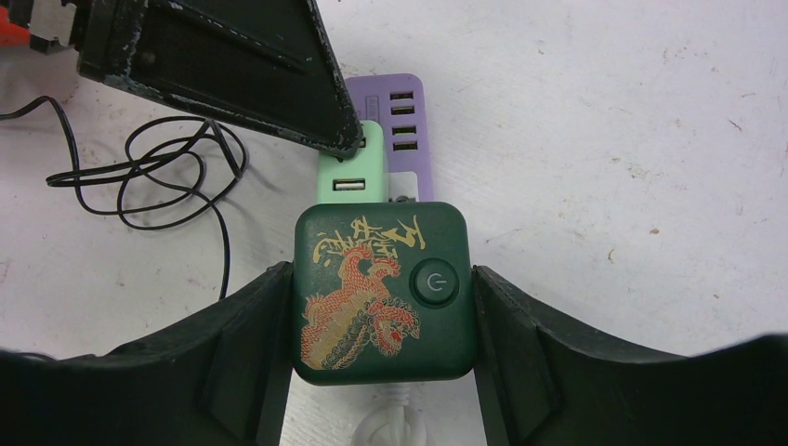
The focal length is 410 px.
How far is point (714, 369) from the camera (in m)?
0.04
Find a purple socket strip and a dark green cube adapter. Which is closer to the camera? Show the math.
Purple socket strip: pixel (387, 95), depth ≈ 22.1 cm
Dark green cube adapter: pixel (384, 315), depth ≈ 11.9 cm
Compare the depths: 11.9 < 22.1
Closer to the camera: dark green cube adapter
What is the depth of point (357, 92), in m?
0.22
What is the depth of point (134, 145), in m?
0.25
